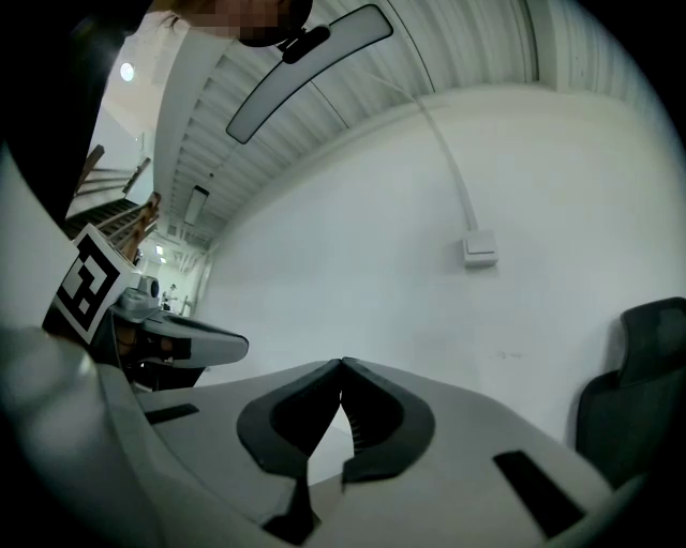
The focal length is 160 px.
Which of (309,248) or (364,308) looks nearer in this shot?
(364,308)

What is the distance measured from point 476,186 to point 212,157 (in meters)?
2.629

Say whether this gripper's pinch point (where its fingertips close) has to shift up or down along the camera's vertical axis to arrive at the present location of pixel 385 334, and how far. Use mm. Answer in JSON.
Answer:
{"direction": "down", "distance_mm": 135}

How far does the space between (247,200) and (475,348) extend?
3045mm

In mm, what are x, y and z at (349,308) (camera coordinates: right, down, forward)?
(26, 128, 569)

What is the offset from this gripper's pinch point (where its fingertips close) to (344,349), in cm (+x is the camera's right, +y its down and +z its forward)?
(1.4, 21.1, 41.7)

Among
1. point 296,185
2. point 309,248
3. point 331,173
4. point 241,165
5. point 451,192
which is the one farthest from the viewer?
point 241,165

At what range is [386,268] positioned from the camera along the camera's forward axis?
0.540 m

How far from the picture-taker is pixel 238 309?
111.6 centimetres

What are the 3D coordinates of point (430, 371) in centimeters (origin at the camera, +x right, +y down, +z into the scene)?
(23.4, 26.5, 35.9)

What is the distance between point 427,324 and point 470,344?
126 millimetres

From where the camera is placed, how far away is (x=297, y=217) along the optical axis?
3.356 ft

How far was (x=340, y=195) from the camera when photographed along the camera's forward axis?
2.745 ft

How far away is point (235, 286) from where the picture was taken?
131.1cm

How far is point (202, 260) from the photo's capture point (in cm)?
303.6

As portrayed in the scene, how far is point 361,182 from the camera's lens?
0.774 metres

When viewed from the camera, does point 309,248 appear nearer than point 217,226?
Yes

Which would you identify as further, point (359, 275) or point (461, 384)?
point (359, 275)

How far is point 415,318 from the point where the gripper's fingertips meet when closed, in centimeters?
39.9

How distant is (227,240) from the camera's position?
2.123 metres

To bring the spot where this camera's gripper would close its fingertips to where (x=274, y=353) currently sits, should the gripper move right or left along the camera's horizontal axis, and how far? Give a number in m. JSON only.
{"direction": "left", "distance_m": 0.332}

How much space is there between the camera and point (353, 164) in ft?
2.904

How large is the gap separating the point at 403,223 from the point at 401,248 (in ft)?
0.351

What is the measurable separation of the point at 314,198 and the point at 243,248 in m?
0.993

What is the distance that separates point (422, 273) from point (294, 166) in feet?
5.821

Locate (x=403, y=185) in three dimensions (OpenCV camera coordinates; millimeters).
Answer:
(259, -374, 611)

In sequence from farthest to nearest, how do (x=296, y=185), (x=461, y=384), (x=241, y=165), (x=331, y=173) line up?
(x=241, y=165) → (x=296, y=185) → (x=331, y=173) → (x=461, y=384)
